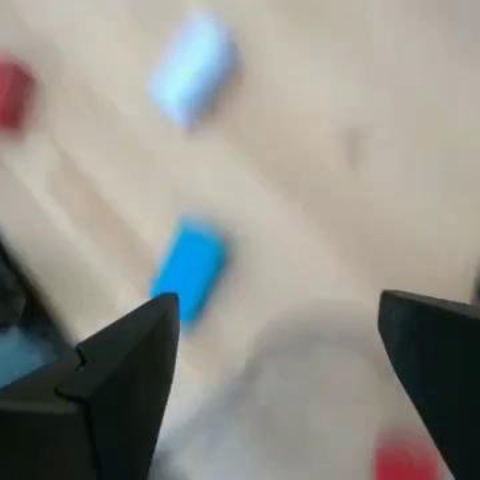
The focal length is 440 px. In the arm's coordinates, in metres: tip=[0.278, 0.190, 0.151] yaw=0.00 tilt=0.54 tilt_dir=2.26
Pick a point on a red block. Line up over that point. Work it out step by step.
Red block: pixel (0, 82)
Going straight down, the gripper lands at: (358, 282)
Offset right in the image: about -0.271 m
Offset up in the image: about 0.154 m
Image right, in the arm's axes = (cos(yaw), sin(yaw)) = (cos(0.00), sin(0.00)) = (1.000, 0.000)
Image up, in the arm's axes = (-sin(yaw), cos(yaw)) = (0.000, 1.000)
Move = offset right * image right + offset up * image up = -0.271 * (1.000, 0.000) + 0.154 * (0.000, 1.000) = (-0.271, 0.154) m
Target = tip + move = (0.278, 0.190) + (-0.271, 0.154) = (0.007, 0.344) m
Length of the move = sqrt((-0.271)^2 + 0.154^2) = 0.312 m
Lined up to begin with (within 0.02 m)? 0.312 >= 0.02, so no
